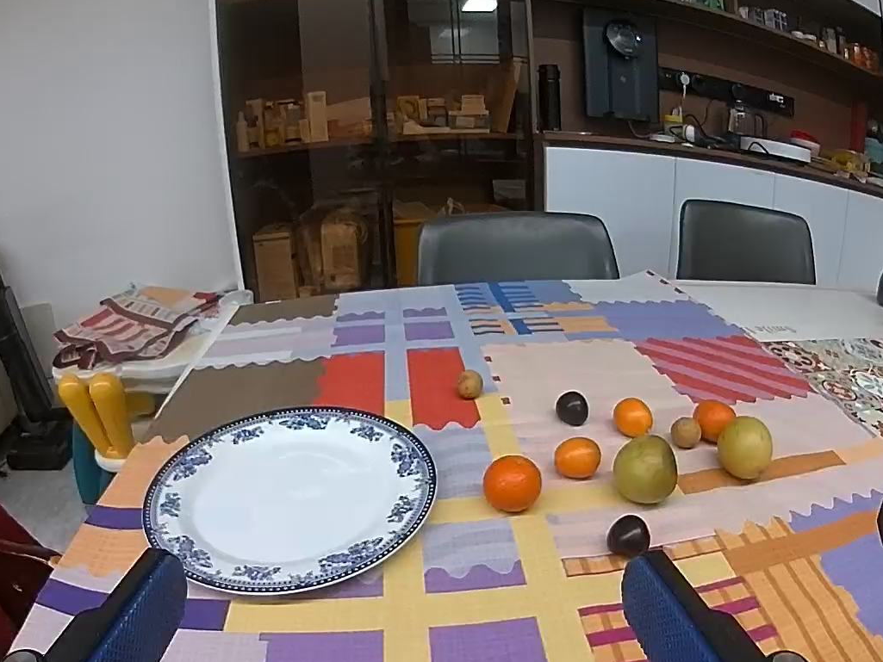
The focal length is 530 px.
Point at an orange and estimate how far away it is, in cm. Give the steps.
Location: (513, 480)
Edge pixels: (482, 483), (541, 483)
Span in pixels = 541 − 482 = 59 px
Physical span ≈ 3.9 cm
Depth = focal length × physical span / span in pixels = 530 × 3.9 / 59 = 35.0 cm
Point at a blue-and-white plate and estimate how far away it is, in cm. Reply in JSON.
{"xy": [282, 500], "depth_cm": 37.6}
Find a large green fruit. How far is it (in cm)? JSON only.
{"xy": [647, 469], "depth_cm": 32.8}
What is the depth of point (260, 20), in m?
1.155
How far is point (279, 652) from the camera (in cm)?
26.3
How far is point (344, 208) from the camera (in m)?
1.467
